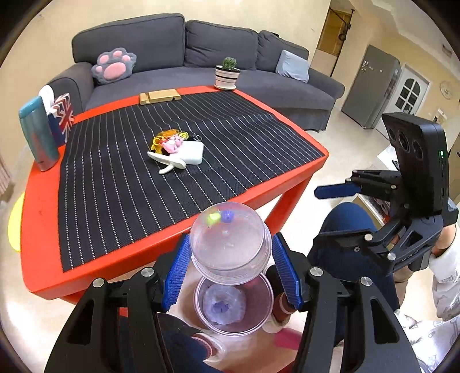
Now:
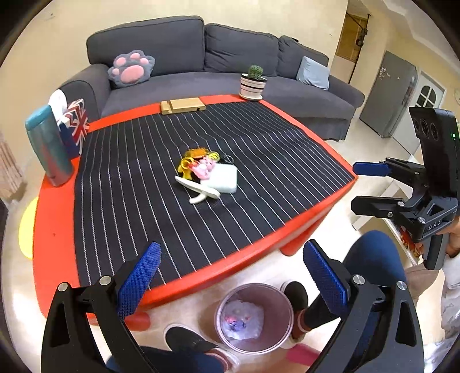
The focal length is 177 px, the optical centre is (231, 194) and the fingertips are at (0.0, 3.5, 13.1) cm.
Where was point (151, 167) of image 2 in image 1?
[128, 147]
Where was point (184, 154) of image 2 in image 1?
[157, 134]
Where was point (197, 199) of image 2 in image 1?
[165, 170]
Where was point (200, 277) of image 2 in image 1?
[165, 235]
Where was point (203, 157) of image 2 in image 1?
[173, 135]
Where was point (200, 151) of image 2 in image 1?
[172, 131]
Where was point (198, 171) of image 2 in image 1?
[167, 146]
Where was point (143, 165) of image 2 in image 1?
[121, 146]
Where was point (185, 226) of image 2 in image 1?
[154, 193]
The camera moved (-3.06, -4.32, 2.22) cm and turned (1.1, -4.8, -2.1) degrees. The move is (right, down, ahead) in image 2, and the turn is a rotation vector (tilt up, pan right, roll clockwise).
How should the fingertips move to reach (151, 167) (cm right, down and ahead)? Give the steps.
Match in image 1: (128, 147)
Lens distortion: too large to triangulate
Depth by eye ≈ 29.0 cm
Right of the camera ≈ -14.3 cm
Down from the camera ≈ -4.8 cm
Offset = (right, down, depth) - fingertips = (-14.3, -4.8, 29.0) - (0.0, 3.5, 13.1) = (-14.3, -8.3, 15.9) cm
Would closing now pinch that exact spot? no
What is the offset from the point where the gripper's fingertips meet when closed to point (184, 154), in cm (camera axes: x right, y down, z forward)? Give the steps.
Match in image 1: (157, 134)
Lens distortion: too large to triangulate
Depth by eye ≈ 31.5 cm
Right of the camera ≈ -8.8 cm
Down from the camera ≈ -7.4 cm
Offset = (right, down, depth) - fingertips = (-8.8, -7.4, 31.5) - (0.0, 3.5, 13.1) = (-8.8, -10.9, 18.4) cm
Would closing now pinch that exact spot? no
